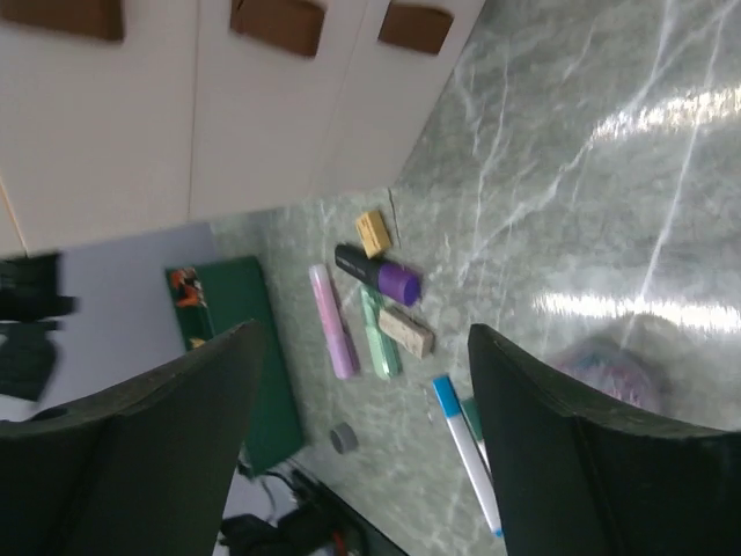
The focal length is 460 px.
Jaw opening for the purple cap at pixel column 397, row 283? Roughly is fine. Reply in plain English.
The real-world width of the purple cap at pixel column 397, row 283 is close to 1 inch.
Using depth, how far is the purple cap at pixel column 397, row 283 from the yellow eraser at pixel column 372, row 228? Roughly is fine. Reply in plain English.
As the crow flies, the purple cap at pixel column 397, row 283 to the yellow eraser at pixel column 372, row 228 is 2 inches.
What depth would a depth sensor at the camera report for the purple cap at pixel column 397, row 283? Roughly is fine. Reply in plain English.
The estimated depth of the purple cap at pixel column 397, row 283 from the camera is 14 inches.
